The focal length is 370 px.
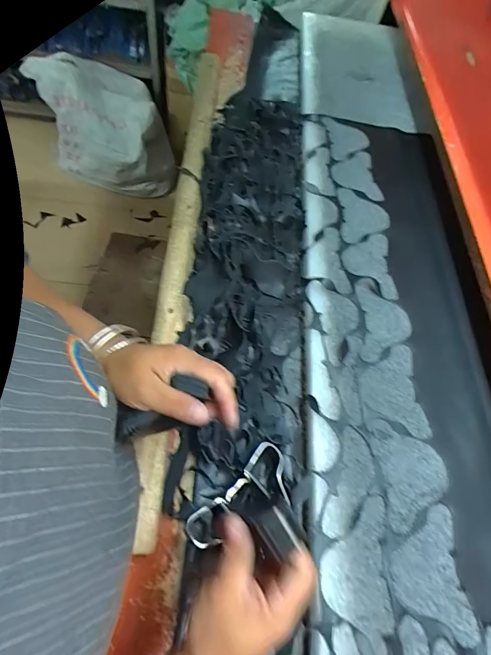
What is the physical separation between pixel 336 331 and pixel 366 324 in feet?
0.169

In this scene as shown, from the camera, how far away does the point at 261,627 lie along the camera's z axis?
27.1cm

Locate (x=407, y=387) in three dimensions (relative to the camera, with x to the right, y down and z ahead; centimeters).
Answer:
(23.3, 8.7, 53.7)

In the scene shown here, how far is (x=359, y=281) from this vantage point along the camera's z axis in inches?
23.65

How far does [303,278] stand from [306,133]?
37.7 cm

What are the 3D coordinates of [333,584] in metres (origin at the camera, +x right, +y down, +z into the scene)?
(0.097, 0.283, 0.411)

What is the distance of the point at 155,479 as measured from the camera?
0.430 metres

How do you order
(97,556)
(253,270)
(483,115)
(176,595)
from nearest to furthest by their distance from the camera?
1. (97,556)
2. (176,595)
3. (253,270)
4. (483,115)

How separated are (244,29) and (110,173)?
3.054 feet

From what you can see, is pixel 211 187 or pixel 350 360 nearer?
pixel 350 360

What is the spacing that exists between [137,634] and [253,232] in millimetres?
557

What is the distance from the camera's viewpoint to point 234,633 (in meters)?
0.272

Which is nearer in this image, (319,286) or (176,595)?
(176,595)

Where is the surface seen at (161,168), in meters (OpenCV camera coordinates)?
(-0.387, -0.729, 1.707)

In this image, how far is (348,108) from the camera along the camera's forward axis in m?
0.845

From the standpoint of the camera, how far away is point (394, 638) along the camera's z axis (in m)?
0.394

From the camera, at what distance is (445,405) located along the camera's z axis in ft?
1.774

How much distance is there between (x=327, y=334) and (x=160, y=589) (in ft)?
1.249

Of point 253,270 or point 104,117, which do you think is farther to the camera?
point 104,117

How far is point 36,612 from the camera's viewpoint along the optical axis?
0.654 feet

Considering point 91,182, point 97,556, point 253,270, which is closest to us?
point 97,556

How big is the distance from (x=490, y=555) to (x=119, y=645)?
1.416 ft

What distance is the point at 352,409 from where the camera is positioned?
51.1 centimetres
